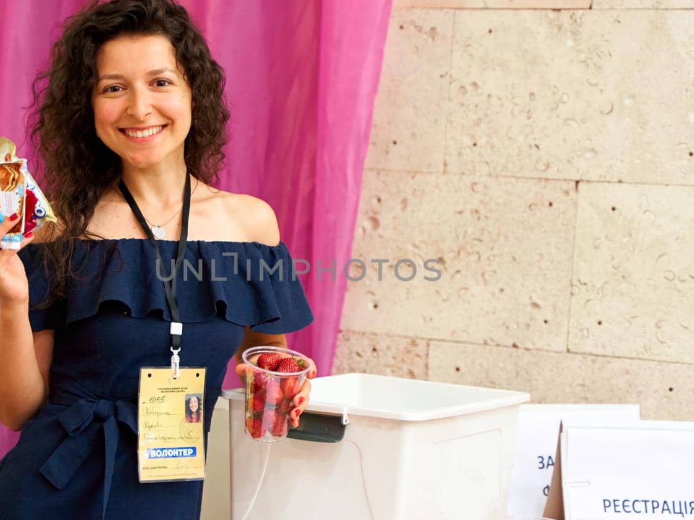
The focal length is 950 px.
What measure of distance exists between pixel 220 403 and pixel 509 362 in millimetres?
684

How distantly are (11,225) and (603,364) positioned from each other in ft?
4.18

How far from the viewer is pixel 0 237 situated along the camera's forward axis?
1.27m

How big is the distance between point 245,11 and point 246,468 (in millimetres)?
1040

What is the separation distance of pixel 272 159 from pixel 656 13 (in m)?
0.85

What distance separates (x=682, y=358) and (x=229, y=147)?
1.05 m

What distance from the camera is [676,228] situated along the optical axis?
199cm

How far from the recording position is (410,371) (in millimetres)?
2165

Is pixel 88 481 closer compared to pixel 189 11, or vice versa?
pixel 88 481

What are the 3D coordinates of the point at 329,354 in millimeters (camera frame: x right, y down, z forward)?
(-38, 202, 2035)

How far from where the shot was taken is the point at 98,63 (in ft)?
5.05

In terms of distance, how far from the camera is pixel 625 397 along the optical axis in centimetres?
202

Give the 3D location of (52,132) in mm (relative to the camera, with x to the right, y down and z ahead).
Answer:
(-500, -217, 1596)

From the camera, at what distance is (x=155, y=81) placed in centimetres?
153

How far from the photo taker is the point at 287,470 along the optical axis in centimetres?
147

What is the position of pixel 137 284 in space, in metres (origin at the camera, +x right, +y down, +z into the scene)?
(-0.33, 0.04, 1.50)

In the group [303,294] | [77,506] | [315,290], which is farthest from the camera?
[315,290]

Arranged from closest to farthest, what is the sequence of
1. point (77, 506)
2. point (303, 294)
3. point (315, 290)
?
point (77, 506) < point (303, 294) < point (315, 290)

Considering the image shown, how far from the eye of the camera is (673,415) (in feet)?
6.58

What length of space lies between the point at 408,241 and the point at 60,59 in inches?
35.4

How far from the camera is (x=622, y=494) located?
69.0 inches

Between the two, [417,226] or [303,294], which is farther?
[417,226]

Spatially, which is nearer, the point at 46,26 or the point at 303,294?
the point at 303,294
